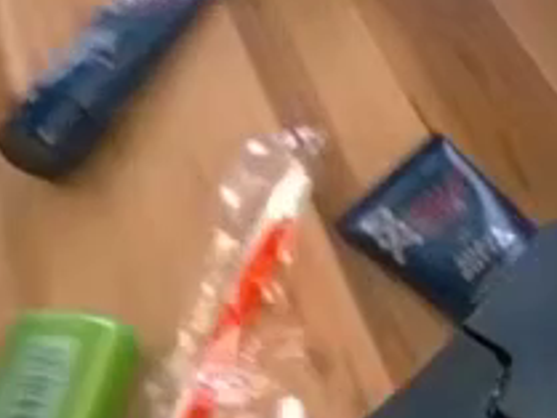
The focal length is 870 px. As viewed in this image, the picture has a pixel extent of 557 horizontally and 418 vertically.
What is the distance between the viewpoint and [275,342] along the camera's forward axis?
0.27 metres

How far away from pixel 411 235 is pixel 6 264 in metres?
0.14

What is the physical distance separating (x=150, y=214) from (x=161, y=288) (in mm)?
29

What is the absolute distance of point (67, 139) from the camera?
1.038ft

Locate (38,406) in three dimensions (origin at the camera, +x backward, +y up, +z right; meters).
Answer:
(-0.261, -0.051, -0.060)

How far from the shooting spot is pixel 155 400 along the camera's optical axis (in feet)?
0.89

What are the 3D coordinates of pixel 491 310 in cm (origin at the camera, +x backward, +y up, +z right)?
(-7.7, -0.9, 1.9)

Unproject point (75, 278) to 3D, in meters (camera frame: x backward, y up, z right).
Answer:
(-0.309, -0.021, -0.062)

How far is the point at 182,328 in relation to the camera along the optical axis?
0.922 ft

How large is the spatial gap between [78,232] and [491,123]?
0.14m

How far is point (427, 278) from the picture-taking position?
0.24m

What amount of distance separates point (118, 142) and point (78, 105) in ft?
0.07

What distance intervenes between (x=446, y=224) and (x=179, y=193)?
10.0 centimetres

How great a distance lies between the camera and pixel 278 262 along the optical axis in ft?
0.92

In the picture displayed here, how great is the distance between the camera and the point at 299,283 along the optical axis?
0.28m

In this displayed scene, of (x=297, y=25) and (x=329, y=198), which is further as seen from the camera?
(x=297, y=25)

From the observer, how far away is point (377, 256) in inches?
10.43

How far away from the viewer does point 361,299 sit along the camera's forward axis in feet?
0.87

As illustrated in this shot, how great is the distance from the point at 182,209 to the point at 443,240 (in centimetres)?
9.8
